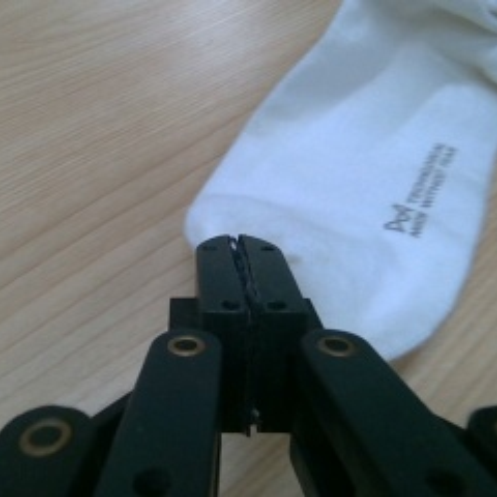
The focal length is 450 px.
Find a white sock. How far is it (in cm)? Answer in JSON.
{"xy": [351, 179], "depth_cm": 14.1}
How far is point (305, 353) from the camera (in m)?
0.07
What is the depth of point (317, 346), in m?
0.07
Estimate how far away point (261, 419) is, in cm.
7.9
